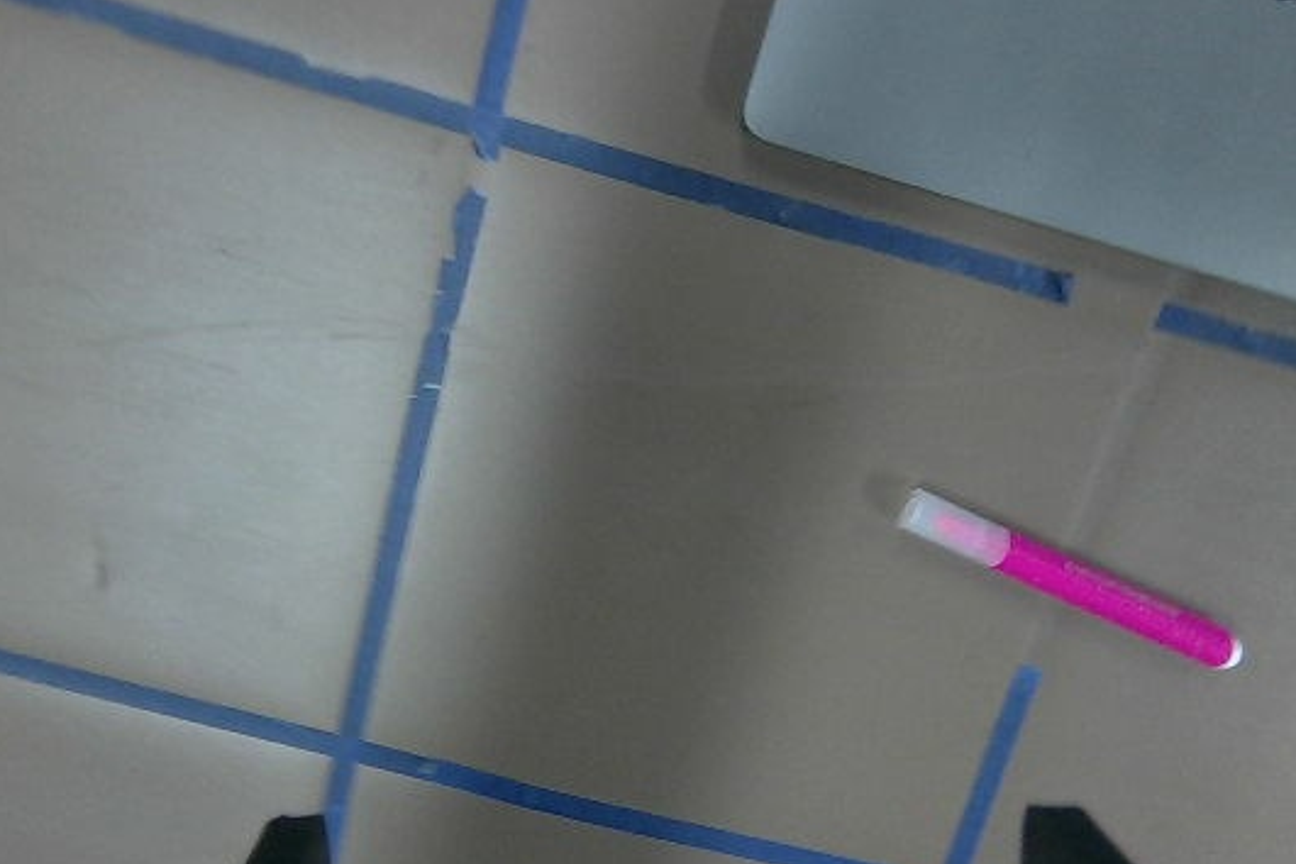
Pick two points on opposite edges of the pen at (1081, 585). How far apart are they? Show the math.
Physical size ≈ 15.5 cm
Edges: (903, 505), (1240, 656)
Size in the image = √((1240 - 903)² + (656 - 505)²) = 369 px
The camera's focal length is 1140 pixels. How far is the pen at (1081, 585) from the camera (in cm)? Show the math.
Depth = focal length × physical size / size in the image = 1140 × 15.5 / 369 = 47.9 cm
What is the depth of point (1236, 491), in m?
0.46
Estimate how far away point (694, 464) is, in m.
0.45
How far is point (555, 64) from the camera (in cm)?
41.4
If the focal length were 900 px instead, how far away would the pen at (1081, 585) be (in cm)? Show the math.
Depth = focal length × physical size / size in the image = 900 × 15.5 / 369 = 37.8 cm
